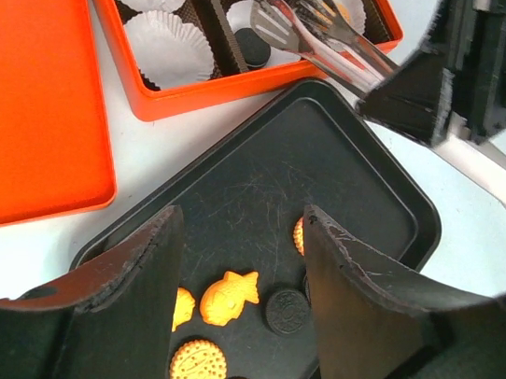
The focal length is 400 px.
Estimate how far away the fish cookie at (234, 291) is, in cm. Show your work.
True size ≈ 6.3 cm
Endpoints: (202, 316), (258, 275)
Apparent size = sqrt((258 - 202)^2 + (316 - 275)^2) = 69 px
Depth = focal length * true size / apparent size = 400 * 6.3 / 69 = 36.5 cm
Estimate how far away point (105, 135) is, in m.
0.369
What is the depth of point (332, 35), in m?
0.339
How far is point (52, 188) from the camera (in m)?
0.344
